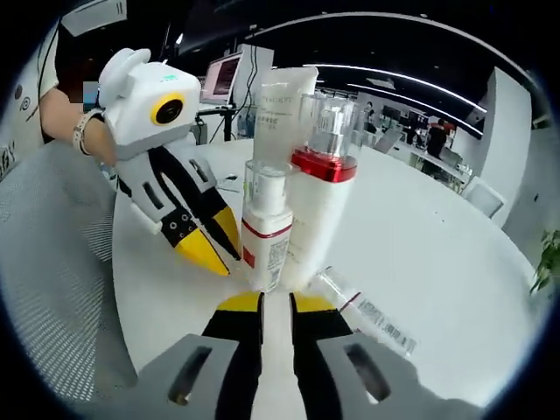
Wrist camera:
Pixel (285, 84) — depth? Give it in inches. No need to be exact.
4
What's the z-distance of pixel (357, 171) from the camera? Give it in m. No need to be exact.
0.52
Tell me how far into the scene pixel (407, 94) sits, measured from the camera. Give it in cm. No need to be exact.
372
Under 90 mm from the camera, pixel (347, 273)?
Nope.
